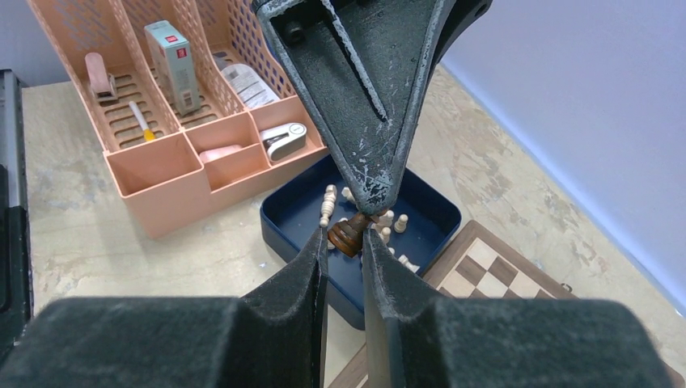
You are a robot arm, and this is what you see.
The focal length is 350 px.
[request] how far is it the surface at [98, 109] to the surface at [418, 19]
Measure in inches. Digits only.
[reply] 21.6
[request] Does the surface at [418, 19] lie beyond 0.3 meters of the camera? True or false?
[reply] False.
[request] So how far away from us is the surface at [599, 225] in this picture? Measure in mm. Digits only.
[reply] 549
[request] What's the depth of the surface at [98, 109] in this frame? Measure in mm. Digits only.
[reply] 507
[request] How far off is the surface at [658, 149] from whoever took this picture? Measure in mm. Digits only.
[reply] 463
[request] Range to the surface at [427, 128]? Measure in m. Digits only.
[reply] 0.600
